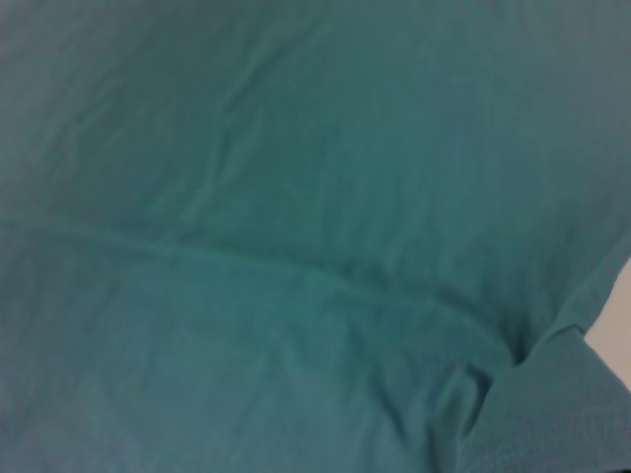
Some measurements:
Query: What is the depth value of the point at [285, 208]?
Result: 13.5 inches
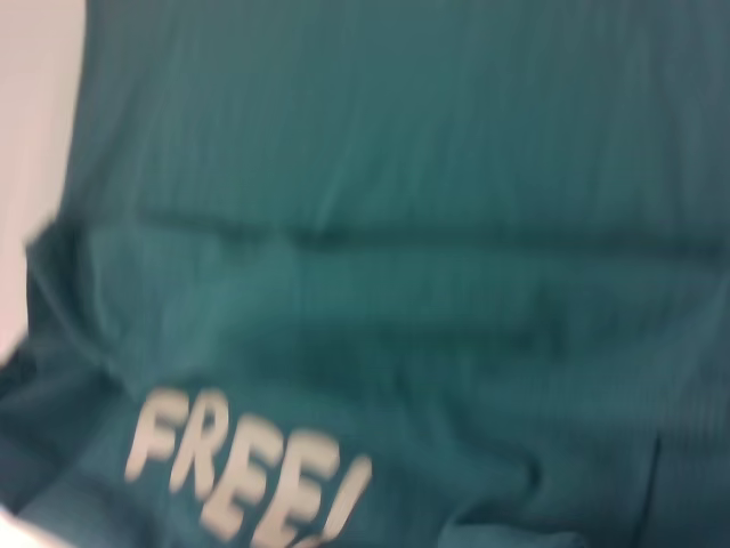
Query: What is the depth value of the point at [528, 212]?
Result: 12.0 inches
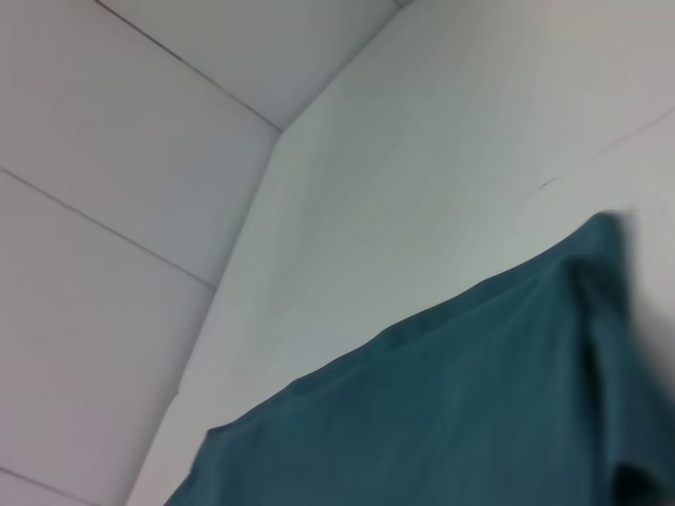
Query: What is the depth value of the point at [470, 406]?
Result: 15.9 inches
